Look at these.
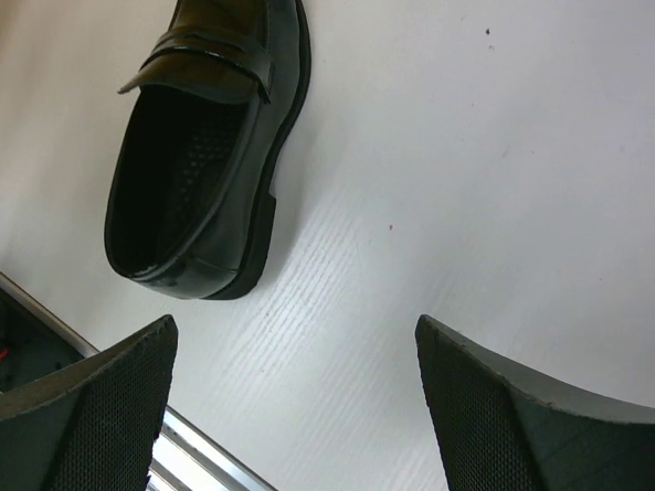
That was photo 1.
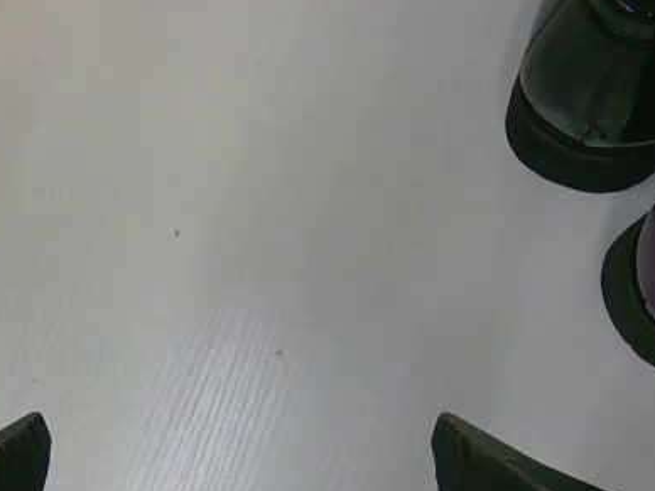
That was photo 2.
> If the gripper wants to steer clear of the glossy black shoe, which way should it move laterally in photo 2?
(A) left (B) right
A
